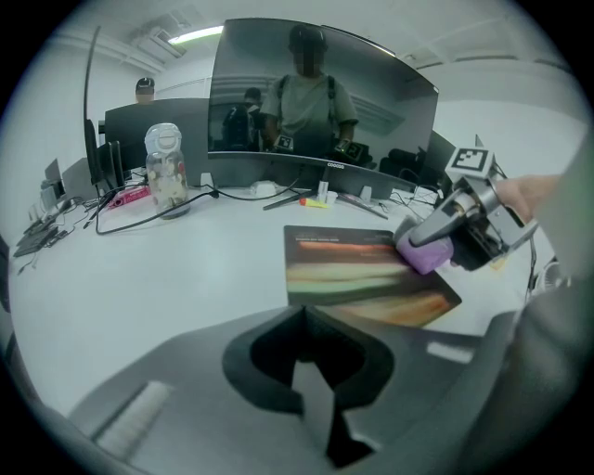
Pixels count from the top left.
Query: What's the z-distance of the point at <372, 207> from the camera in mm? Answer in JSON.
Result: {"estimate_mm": 438}
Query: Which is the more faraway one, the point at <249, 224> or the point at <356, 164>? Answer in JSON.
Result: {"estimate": "point at <356, 164>"}
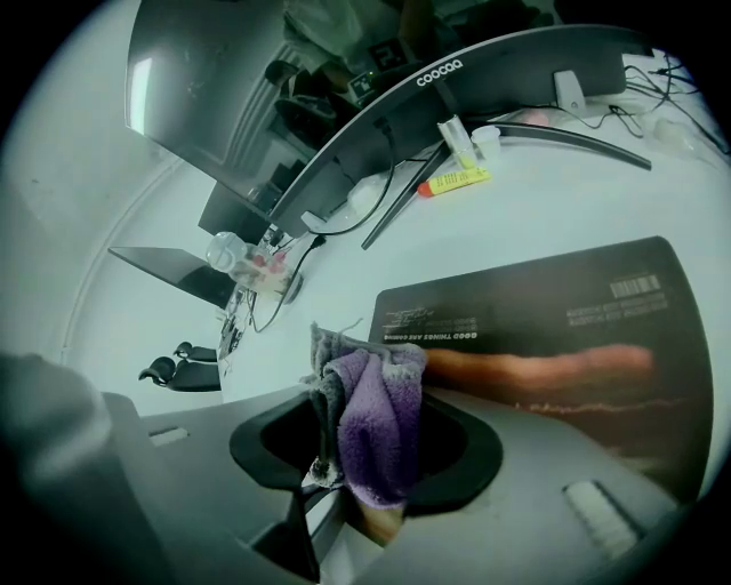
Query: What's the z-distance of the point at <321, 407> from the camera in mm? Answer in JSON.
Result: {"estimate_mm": 81}
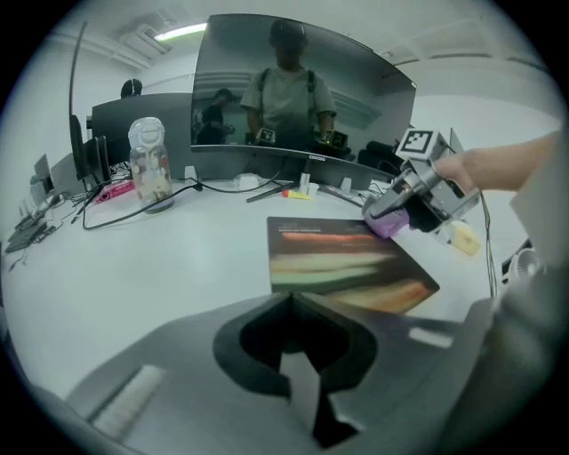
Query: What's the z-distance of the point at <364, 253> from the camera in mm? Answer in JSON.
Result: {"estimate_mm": 182}
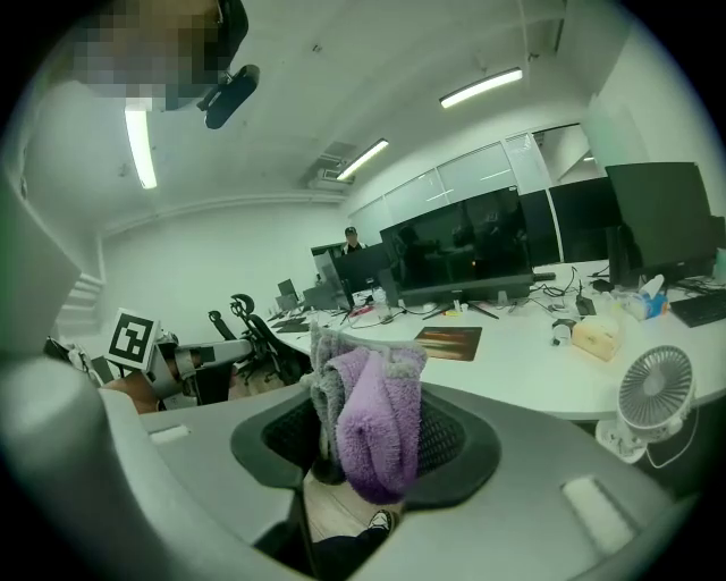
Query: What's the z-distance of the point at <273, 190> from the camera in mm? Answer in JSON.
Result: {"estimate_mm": 2964}
